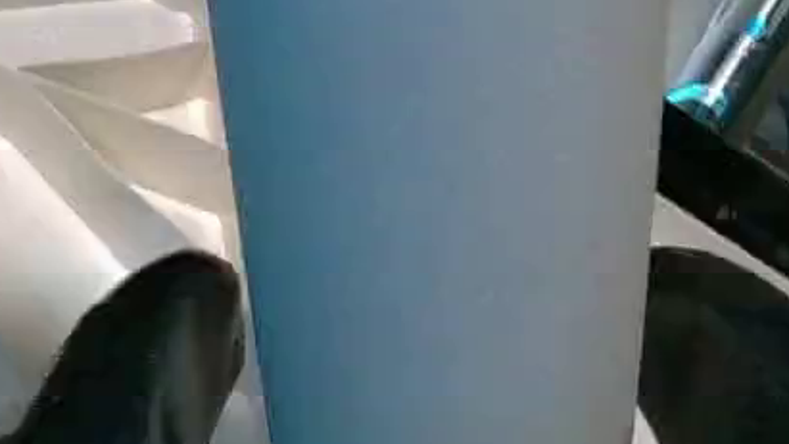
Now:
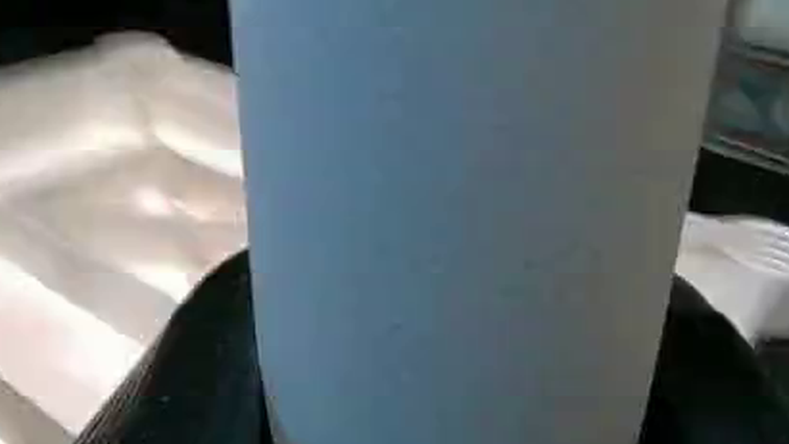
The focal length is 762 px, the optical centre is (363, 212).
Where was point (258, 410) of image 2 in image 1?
on the gripper
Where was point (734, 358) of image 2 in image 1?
on the gripper
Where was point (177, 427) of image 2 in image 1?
on the gripper
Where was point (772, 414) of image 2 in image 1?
on the gripper
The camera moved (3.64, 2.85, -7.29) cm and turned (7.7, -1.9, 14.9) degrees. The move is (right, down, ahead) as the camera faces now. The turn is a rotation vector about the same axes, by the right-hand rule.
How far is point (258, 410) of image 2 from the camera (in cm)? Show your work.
In image 1: it moves with the camera, so can't triangulate
Depth ≈ 6.8 cm
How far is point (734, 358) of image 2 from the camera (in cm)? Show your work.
In image 1: it moves with the camera, so can't triangulate
Depth ≈ 6.9 cm
